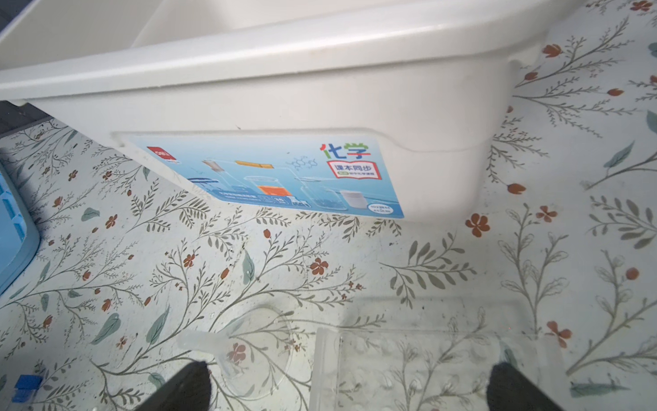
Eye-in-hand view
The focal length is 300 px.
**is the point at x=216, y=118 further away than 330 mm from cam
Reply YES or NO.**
NO

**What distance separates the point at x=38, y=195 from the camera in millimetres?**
458

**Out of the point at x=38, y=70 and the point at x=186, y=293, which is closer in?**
point at x=38, y=70

